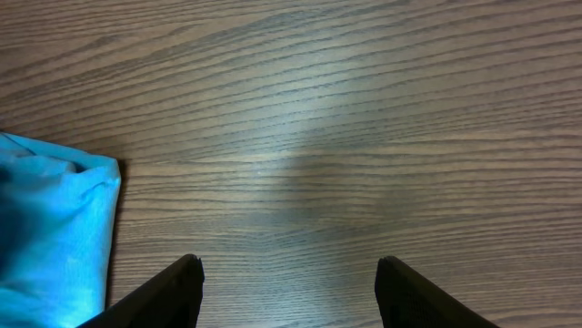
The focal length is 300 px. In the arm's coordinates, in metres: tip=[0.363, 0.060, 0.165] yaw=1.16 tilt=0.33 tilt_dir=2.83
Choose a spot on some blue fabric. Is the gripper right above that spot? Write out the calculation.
Blue fabric: at (59, 181)
Spot straight below the gripper: (295, 181)
Offset right in the image ≈ -0.209 m
Offset up in the image ≈ 0.001 m
Image right, in the arm's axes = (cos(yaw), sin(yaw)) = (cos(1.16), sin(1.16)) = (0.399, 0.917)
Image up, in the arm's axes = (-sin(yaw), cos(yaw)) = (-0.917, 0.399)
Move = offset right × image right + offset up × image up = -0.209 × (0.399, 0.917) + 0.001 × (-0.917, 0.399) = (-0.084, -0.191) m
Target = tip + move = (0.363, 0.060) + (-0.084, -0.191) = (0.279, -0.131) m
Distance to move = √((-0.084)² + (-0.191)²) = 0.209 m
Lined up (within 0.02 m)? 0.209 ≥ 0.02, so no
